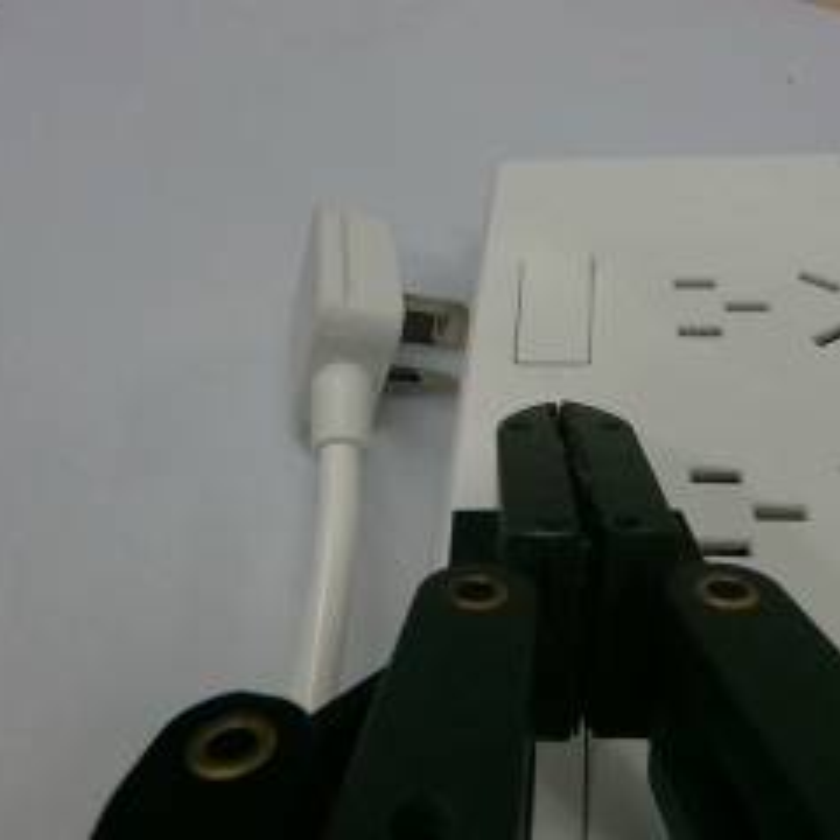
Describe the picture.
A black robotic gripper with closed jaws reaches over a white power strip, with a white plug and its cord lying beside it on a pale surface.
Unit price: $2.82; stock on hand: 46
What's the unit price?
$2.82
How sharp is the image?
Slightly soft and grainy
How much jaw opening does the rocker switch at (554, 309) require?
The estimated width of the rocker switch at (554, 309) is 13mm.
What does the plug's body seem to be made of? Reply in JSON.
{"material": "plastic"}
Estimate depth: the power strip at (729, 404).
The distance from the camera to the power strip at (729, 404) is 128mm.
